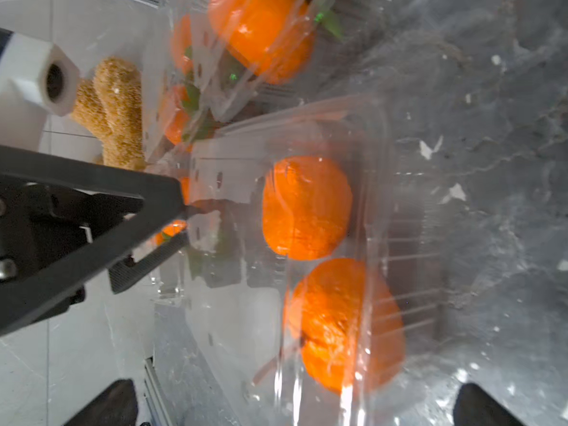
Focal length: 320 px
> i need the depth for point column 14, row 189
In cm, please. No need to be exact.
Point column 14, row 189 sits about 13 centimetres away.
> i need the depth for point column 173, row 321
In cm, please. No need to be exact.
That's 52 centimetres.
> Please report the distance between the lens and point column 29, row 291. In cm, please. No need to be exact.
Depth: 12 centimetres.
> From the camera's viewpoint, is point column 566, row 405 closer in than point column 248, row 53?
Yes.
> Along the viewing direction, how far away is point column 531, row 306 (cm)? No need to be exact.
Approximately 11 centimetres.
> Depth reading at point column 133, row 149 (cm)? No need to be exact.
I'd say 54 centimetres.
> What's the length of the vector from point column 173, row 321 to point column 248, row 53 (cm)? No need to be exact.
Approximately 45 centimetres.
